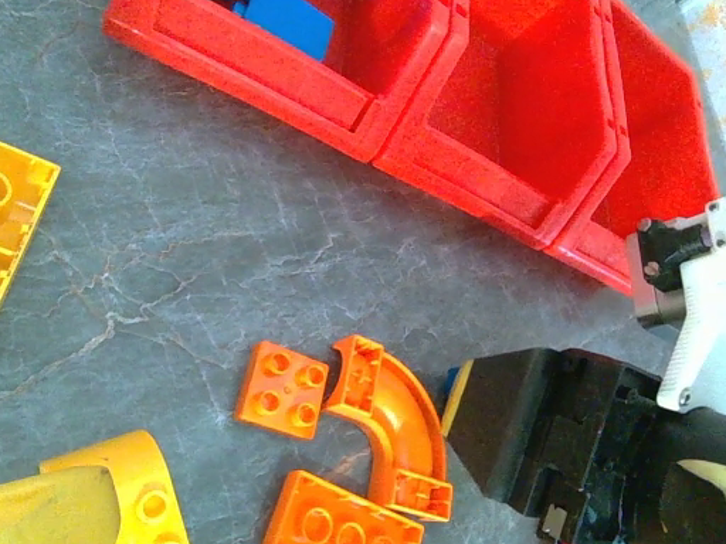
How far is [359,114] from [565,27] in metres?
0.185

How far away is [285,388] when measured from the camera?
22.0cm

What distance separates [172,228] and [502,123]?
24.0 cm

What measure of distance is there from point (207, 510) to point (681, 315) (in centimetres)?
18.6

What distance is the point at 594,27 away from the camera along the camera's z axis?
0.331m

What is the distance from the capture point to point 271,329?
0.235 m

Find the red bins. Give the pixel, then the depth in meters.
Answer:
(499,187), 0.289 meters

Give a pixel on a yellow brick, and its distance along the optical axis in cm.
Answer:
(145, 526), 16.7 cm

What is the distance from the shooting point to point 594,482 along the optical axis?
0.176 m

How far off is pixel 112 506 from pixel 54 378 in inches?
4.21

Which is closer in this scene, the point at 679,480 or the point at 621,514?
the point at 679,480

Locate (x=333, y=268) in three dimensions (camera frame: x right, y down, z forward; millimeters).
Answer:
(-14, -2, 264)

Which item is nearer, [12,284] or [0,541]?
[0,541]

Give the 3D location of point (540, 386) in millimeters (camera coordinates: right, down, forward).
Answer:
(66, 42, 203)

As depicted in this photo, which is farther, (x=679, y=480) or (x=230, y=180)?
(x=230, y=180)

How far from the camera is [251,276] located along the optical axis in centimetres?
23.8

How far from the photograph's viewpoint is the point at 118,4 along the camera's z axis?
202mm

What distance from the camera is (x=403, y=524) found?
0.748 ft

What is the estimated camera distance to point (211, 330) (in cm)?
22.0
